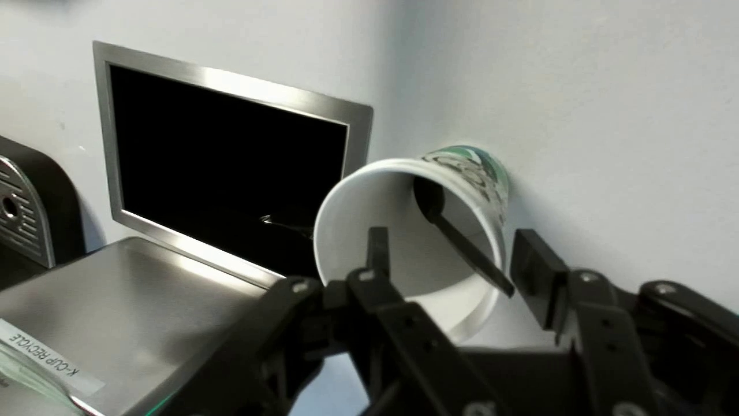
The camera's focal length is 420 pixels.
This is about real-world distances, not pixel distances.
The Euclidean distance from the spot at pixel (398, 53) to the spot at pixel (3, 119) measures 20.0 in.
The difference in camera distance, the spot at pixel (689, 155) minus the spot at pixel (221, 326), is -4.7 in.
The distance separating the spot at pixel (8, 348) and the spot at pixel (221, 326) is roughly 5.6 in.
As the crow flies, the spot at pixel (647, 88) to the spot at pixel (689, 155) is 1.7 in.
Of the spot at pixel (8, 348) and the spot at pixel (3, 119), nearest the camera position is the spot at pixel (8, 348).
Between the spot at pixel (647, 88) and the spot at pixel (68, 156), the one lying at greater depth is the spot at pixel (68, 156).
